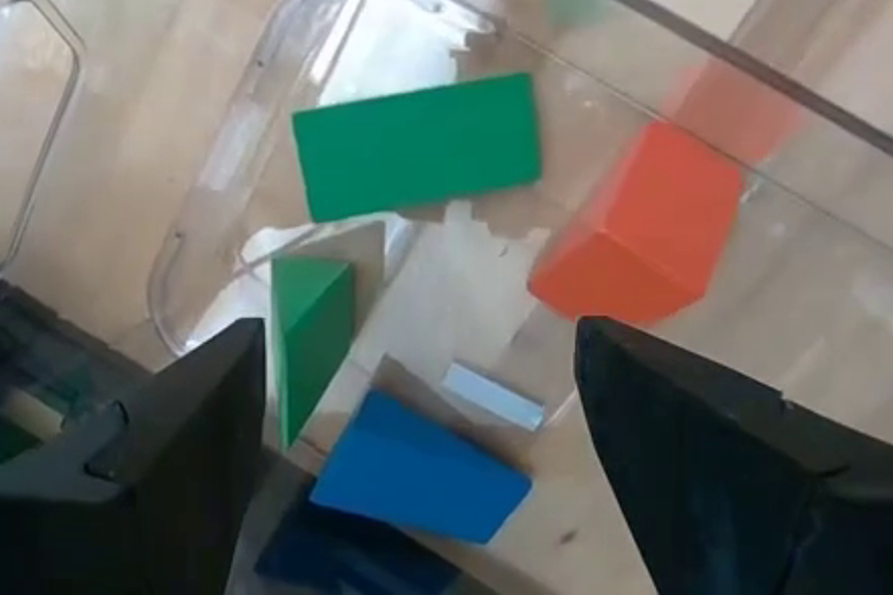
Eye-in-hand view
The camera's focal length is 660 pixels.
From the camera's viewpoint, should the blue block at (414, 470) be moved left or right to close the sideways gap to the orange-red block at (636, 231)? -> right
If the gripper's shell got scuffed by the orange-red block at (636, 231), which side, left or right in the camera's view, would the scuff least likely be on? -> left
